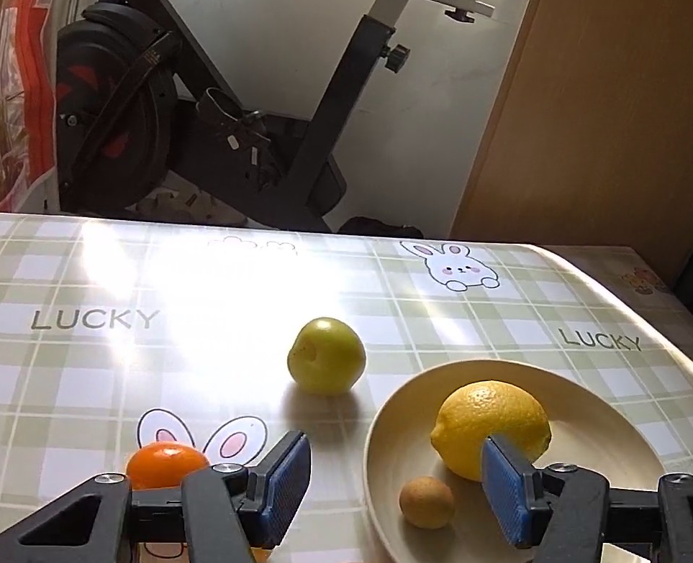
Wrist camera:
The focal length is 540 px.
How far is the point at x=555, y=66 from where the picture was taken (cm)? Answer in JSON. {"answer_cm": 54.5}
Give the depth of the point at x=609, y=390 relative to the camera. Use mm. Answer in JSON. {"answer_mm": 378}
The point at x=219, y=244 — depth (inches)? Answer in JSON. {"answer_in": 17.3}
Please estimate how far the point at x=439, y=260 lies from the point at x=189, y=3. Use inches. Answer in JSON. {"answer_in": 43.4}
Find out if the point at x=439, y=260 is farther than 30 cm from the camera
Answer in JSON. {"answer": true}
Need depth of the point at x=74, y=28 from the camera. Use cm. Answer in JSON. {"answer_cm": 99.0}
